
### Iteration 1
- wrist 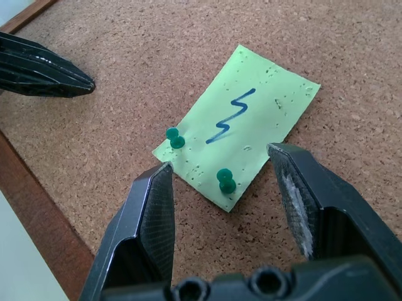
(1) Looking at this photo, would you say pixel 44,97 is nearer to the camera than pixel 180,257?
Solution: No

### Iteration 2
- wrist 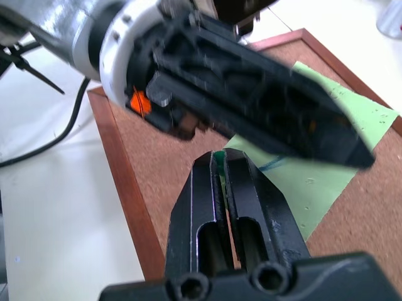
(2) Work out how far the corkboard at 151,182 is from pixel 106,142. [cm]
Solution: 6 cm
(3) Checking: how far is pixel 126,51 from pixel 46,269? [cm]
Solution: 17 cm
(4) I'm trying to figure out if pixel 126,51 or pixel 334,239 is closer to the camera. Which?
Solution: Pixel 126,51

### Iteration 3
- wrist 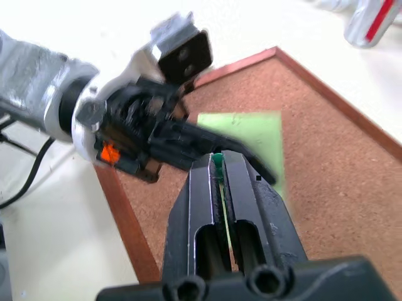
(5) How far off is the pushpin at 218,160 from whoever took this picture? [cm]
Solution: 10 cm
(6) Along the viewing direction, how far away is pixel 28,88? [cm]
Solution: 15 cm
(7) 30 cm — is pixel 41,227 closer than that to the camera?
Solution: Yes

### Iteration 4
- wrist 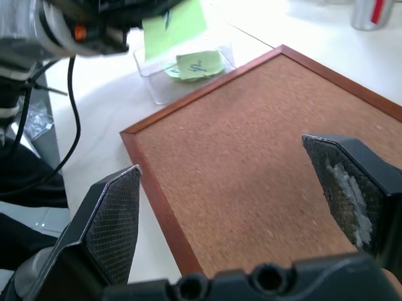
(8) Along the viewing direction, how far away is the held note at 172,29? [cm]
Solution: 18 cm
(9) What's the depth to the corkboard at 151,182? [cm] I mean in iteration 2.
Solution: 22 cm
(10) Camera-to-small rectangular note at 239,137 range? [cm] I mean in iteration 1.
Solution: 13 cm
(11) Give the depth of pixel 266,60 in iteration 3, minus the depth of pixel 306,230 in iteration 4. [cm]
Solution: 13 cm
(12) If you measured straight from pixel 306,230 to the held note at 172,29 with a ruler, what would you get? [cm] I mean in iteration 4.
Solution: 20 cm
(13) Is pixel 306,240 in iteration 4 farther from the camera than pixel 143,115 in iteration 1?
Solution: Yes
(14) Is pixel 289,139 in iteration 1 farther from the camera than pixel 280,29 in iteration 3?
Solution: No
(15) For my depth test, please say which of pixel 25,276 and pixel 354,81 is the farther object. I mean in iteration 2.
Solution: Pixel 354,81
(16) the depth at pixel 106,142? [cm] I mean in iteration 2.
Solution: 23 cm
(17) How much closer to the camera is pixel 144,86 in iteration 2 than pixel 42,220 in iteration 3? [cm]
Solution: 12 cm
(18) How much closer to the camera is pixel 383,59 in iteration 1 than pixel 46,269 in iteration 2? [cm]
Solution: 5 cm
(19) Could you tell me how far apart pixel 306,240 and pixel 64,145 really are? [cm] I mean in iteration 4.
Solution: 35 cm
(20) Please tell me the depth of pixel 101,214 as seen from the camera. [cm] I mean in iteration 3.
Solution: 23 cm
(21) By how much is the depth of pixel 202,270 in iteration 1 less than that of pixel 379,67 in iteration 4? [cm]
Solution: 23 cm
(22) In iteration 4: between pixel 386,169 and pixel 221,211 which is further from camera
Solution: Pixel 221,211
